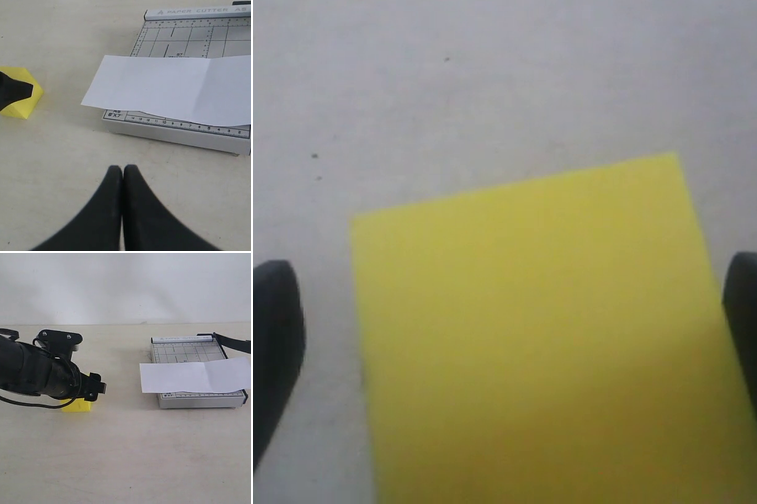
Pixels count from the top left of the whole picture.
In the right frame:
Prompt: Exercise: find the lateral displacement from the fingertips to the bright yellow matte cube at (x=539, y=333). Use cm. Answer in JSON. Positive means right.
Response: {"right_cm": 0.6}

